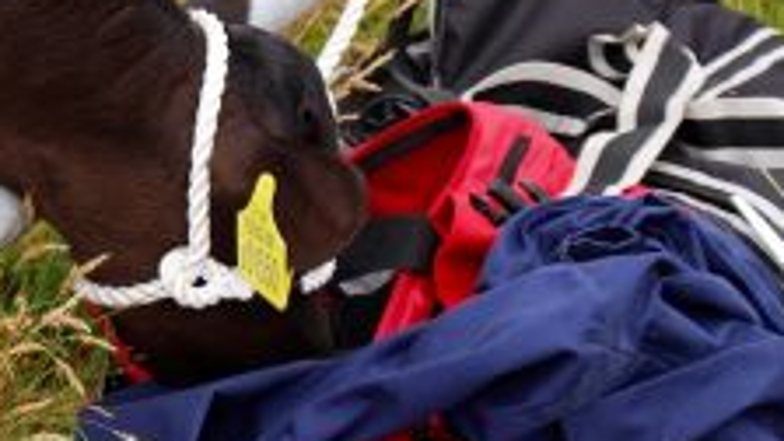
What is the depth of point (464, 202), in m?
3.506
